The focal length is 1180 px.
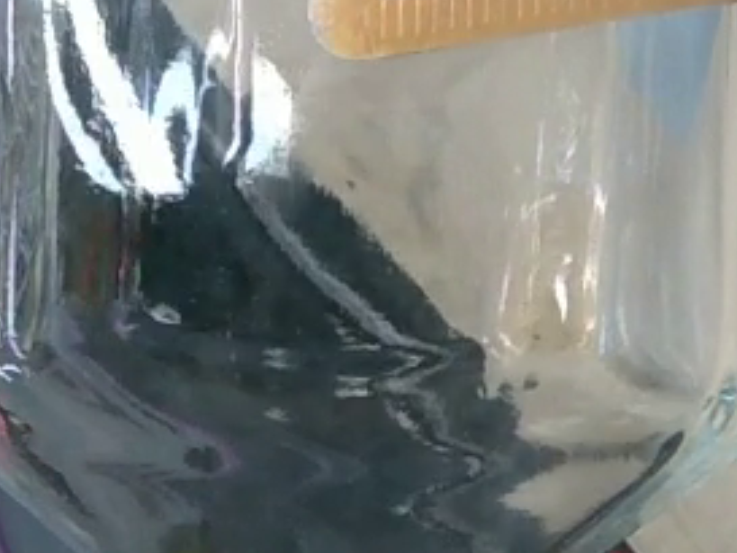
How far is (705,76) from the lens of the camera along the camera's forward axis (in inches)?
3.14

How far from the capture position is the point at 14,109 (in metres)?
0.08

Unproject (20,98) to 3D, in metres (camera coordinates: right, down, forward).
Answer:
(-0.024, -0.012, 0.079)

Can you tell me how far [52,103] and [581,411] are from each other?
0.137 feet

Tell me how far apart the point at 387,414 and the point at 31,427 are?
0.082ft

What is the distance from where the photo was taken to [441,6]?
0.07 m

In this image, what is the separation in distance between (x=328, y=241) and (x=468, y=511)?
0.074 ft

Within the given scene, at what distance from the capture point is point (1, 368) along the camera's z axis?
80 millimetres

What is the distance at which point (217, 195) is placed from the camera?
0.08 metres

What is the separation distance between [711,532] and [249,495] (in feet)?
0.77

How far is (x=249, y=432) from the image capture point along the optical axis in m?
0.08

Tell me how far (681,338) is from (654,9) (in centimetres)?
2.3

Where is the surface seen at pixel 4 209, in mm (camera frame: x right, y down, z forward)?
(-25, -5, 80)

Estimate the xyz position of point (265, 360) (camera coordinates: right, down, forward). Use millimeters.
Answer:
(-7, 6, 77)

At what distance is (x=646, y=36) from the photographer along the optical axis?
7.8 centimetres

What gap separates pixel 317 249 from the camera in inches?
3.02

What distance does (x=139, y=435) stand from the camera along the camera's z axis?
80 mm
